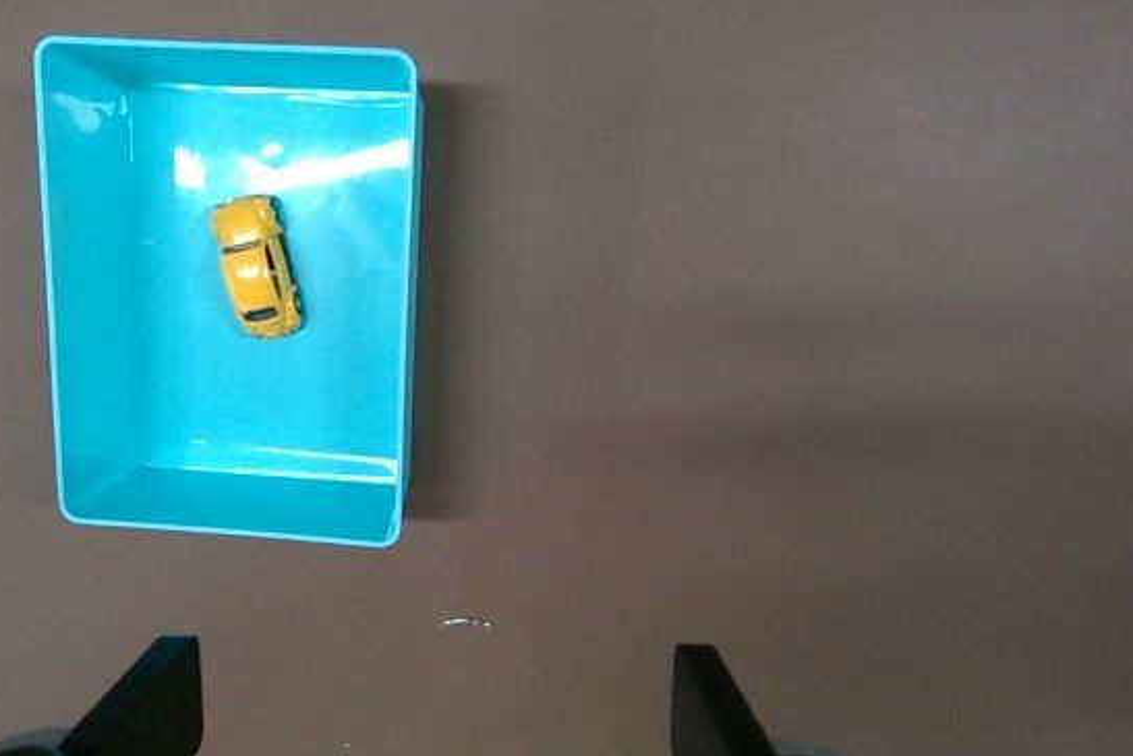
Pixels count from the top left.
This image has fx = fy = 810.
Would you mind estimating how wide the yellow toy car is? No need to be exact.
Approximately 0.05 metres.

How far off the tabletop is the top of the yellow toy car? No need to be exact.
Approximately 0.03 metres.

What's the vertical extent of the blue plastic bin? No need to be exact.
Approximately 0.09 metres.

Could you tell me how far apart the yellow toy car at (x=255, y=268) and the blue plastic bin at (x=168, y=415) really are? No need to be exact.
Approximately 0.15 metres.

